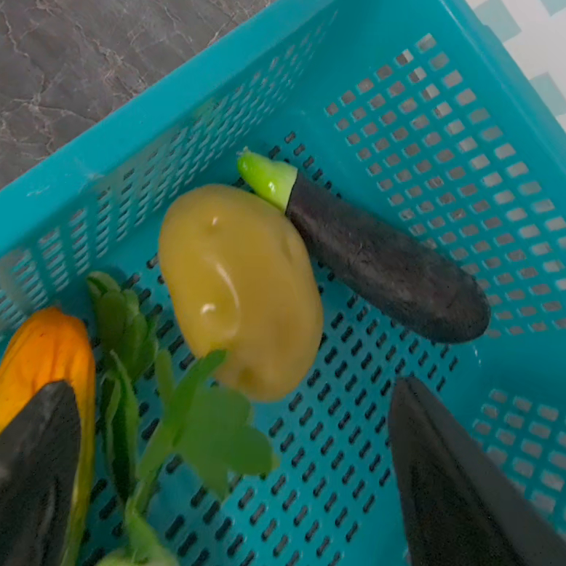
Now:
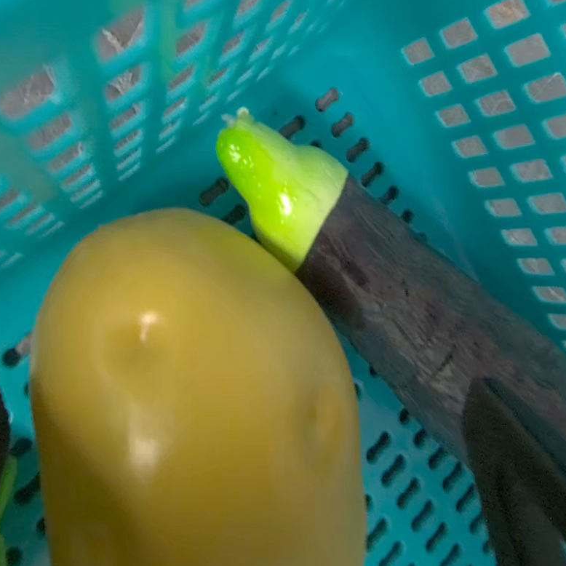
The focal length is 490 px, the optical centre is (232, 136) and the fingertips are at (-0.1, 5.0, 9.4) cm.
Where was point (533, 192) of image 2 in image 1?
[395, 171]
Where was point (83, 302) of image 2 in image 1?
[182, 219]
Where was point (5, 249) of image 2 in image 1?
[139, 215]
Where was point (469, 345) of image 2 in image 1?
[370, 243]
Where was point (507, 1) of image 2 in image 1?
[363, 80]
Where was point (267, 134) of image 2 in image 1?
[260, 158]
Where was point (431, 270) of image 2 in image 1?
[345, 210]
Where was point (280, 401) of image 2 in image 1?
[274, 245]
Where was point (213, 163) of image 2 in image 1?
[236, 169]
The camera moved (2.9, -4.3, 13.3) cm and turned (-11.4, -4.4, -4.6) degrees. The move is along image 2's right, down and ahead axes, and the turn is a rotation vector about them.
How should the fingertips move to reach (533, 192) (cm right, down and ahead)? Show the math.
Match in image 1: (395, 171)
Lens distortion: small
With the camera's turn undone = (395, 171) rotated by (11.4, 4.4, 4.6) degrees = (439, 88)
Shift in y = 88 - 192 = -104 px
Pixels from centre = 88 - 136 = -48 px
Depth = (focal length * move down - pixels from centre * move ahead) / shift = (490 * (-4.3) - (-48) * 13.3) / (-104) = (-2107 - (-638.4)) / (-104) = -1468.6 / (-104) = 14.1 cm
Right of the camera = (x - centre x) * depth / focal length = (533 - 232) * 14.1 / 490 = 8.7 cm
Down from the camera = (y - centre y) * depth / focal length = (192 - 136) * 14.1 / 490 = 1.6 cm
From the fingertips = (right, down, depth) - fingertips = (8.7, 1.6, 14.1) - (-0.1, 5.0, 9.4) = (8.8, -3.4, 4.7) cm
Would closing now pinch that exact spot? no
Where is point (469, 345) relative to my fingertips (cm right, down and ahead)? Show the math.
Match in image 1: (370, 243)
Lens distortion: small
With the camera's turn undone = (370, 243) rotated by (11.4, 4.4, 4.6) degrees = (402, 157)
Shift in y = 157 - 345 = -188 px
Pixels from centre = 157 - 136 = 21 px
Depth = (focal length * move down - pixels from centre * move ahead) / shift = (490 * (-4.3) - 21 * 13.3) / (-188) = (-2107 - 279.3) / (-188) = -2386.3 / (-188) = 12.7 cm
Right of the camera ~ 6.2 cm
Down from the camera ~ 5.1 cm
From the fingertips = (right, down, depth) - fingertips = (6.2, 5.1, 12.7) - (-0.1, 5.0, 9.4) = (6.3, 0.1, 3.3) cm
Would closing now pinch that exact spot? no
